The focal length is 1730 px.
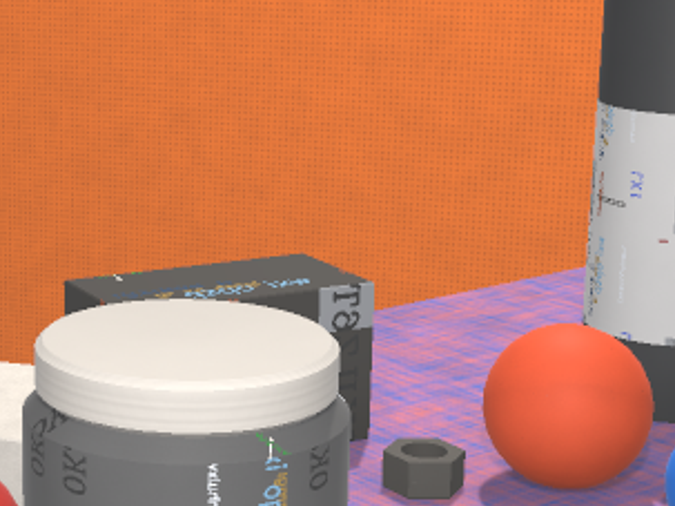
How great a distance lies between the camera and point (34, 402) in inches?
18.01

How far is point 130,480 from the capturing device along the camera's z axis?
0.428 m

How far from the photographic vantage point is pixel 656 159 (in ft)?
2.844

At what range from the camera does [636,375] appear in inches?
30.43

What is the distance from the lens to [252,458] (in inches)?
16.96

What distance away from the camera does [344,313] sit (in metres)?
0.826

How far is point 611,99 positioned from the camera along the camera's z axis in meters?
0.882
